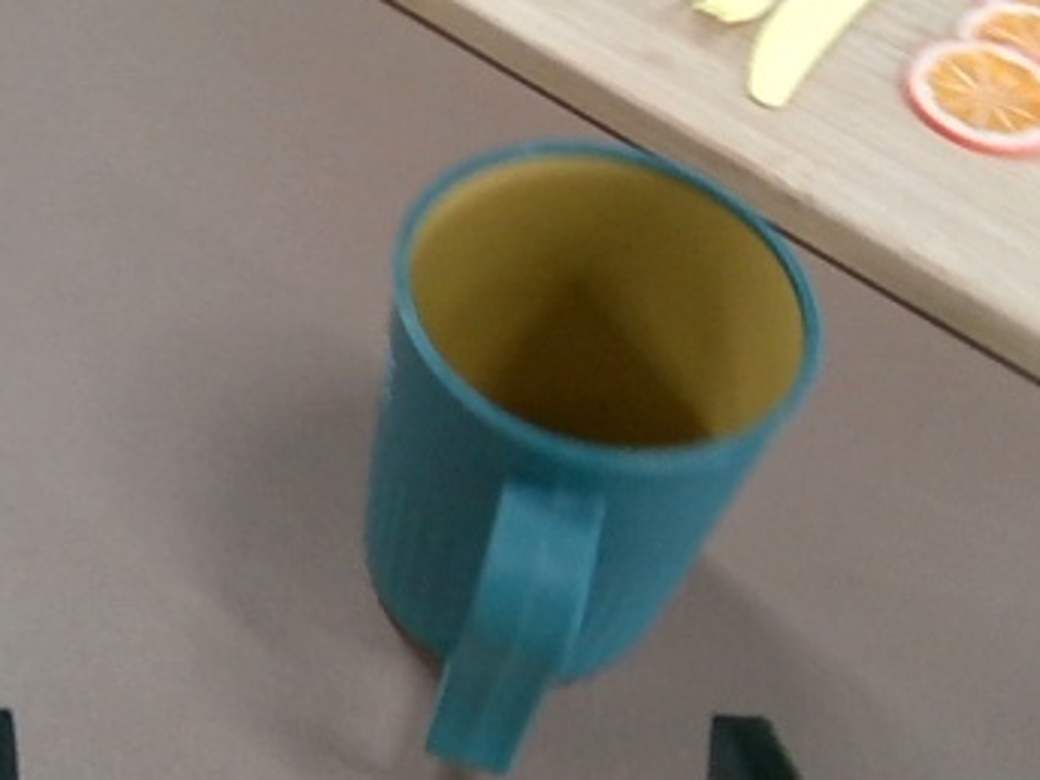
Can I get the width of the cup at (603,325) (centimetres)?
7.0
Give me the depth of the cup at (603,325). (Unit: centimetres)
26.4
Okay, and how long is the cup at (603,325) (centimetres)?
11.3
